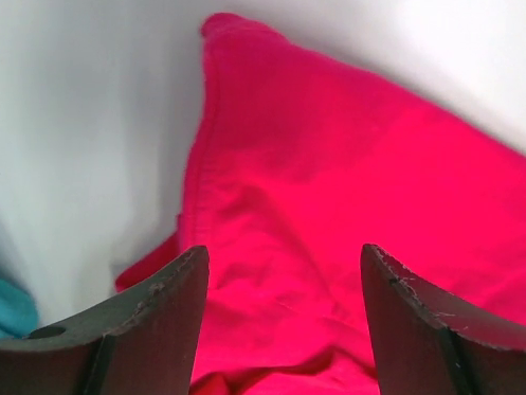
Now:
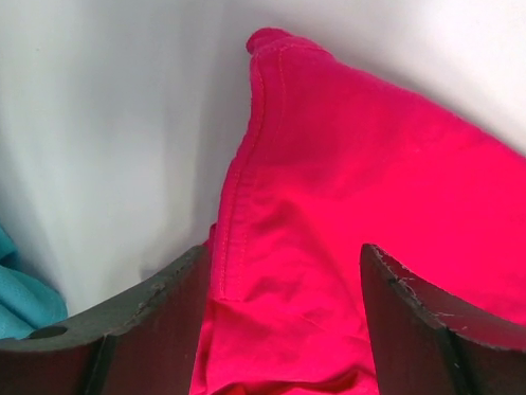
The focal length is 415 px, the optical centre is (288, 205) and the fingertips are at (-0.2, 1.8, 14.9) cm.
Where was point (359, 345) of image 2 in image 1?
[333, 326]
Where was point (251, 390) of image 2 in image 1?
[230, 378]
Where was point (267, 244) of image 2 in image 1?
[233, 230]
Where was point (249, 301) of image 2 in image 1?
[220, 288]
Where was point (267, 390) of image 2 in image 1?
[246, 377]
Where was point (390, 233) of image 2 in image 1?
[360, 215]
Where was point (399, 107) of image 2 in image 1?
[359, 88]
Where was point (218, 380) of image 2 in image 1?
[196, 370]
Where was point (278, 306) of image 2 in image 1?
[250, 292]
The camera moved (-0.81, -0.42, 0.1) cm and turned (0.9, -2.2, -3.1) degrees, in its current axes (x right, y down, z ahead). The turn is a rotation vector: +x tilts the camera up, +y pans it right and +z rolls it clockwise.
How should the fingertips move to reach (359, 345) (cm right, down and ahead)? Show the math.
Same point in image 1: (333, 326)
Lens distortion: small
Without the rotation = (333, 326) rotated by (-0.9, 2.2, 3.1) degrees = (343, 336)
Parallax in x = 343 - 359 = -16 px
Pixels from centre = 343 - 288 = 55 px
Depth = (focal length × move right - pixels from centre × move ahead) / parallax = (415 × (-0.81) - 55 × 0.1) / (-16) = (-336.15 - 5.5) / (-16) = -341.65 / (-16) = 21.4 cm
Right of the camera = (x - centre x) × depth / focal length = (359 - 288) × 21.4 / 415 = 3.7 cm
Down from the camera = (y - centre y) × depth / focal length = (345 - 205) × 21.4 / 415 = 7.2 cm
Offset = (right, down, depth) - fingertips = (3.7, 7.2, 21.4) - (-0.2, 1.8, 14.9) = (3.9, 5.4, 6.5) cm
If I closed now, would that point be between the fingertips? no
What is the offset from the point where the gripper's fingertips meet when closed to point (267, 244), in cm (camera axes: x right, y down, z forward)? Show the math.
Same point in image 1: (233, 230)
Lens distortion: small
Without the rotation = (233, 230) rotated by (-0.9, 2.2, 3.1) degrees = (248, 234)
Parallax in x = 248 - 267 = -19 px
Pixels from centre = 248 - 288 = -40 px
Depth = (focal length × move right - pixels from centre × move ahead) / parallax = (415 × (-0.81) - (-40) × 0.1) / (-19) = (-336.15 - (-4)) / (-19) = -332.15 / (-19) = 17.5 cm
Right of the camera = (x - centre x) × depth / focal length = (267 - 288) × 17.5 / 415 = -0.9 cm
Down from the camera = (y - centre y) × depth / focal length = (244 - 205) × 17.5 / 415 = 1.6 cm
Offset = (right, down, depth) - fingertips = (-0.9, 1.6, 17.5) - (-0.2, 1.8, 14.9) = (-0.7, -0.2, 2.6) cm
If I closed now, would that point be between the fingertips? no
